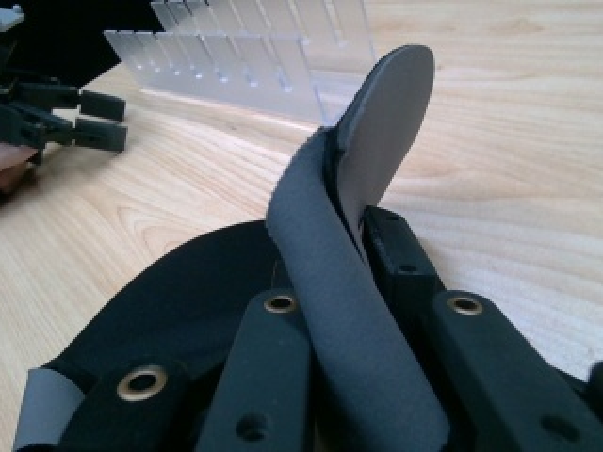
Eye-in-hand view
Checking the surface at (81, 209) against the surface at (539, 319), the farther from the camera turns out to be the surface at (81, 209).
The camera depth at the surface at (398, 274) is 8 cm.
Between the surface at (440, 242) and the surface at (195, 394), the one that comes first in depth is the surface at (195, 394).
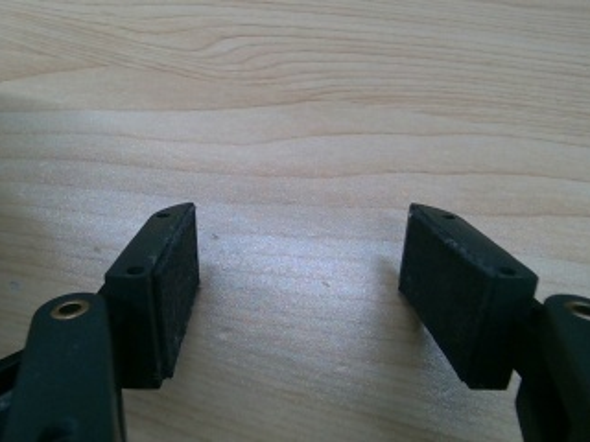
Checking the surface at (323, 177) against the surface at (364, 407), the farther from the camera turns out to be the surface at (323, 177).
The camera depth at the surface at (76, 28) is 16 cm.
Between the surface at (28, 260) and the surface at (8, 21), the one that comes first in depth is the surface at (28, 260).
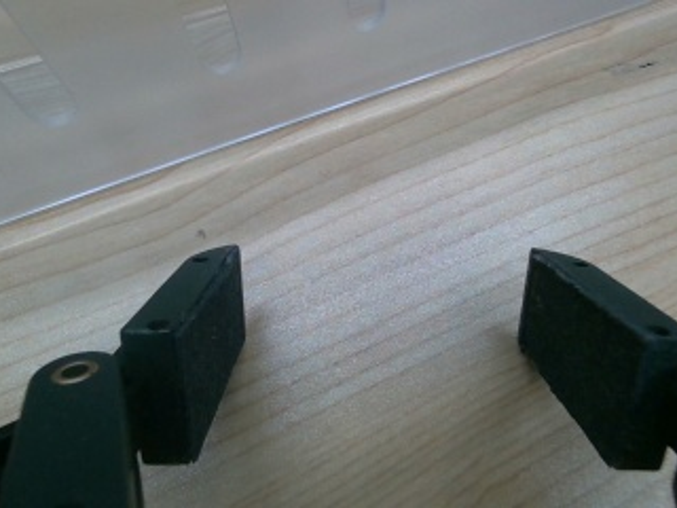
Checking the surface at (616, 291) against the surface at (60, 386), the farther from the camera turns out to be the surface at (616, 291).
The camera depth at the surface at (47, 390) is 7 cm.
Between the surface at (623, 454) and the surface at (125, 468), the one that comes first in depth is the surface at (125, 468).
